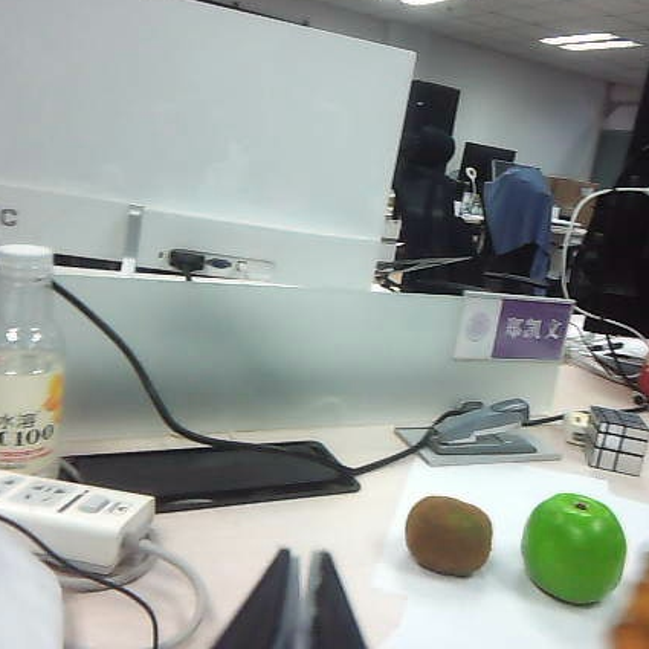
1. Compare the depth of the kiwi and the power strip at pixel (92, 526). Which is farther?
kiwi
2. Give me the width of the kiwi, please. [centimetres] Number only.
6.7
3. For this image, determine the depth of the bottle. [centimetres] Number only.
54.3
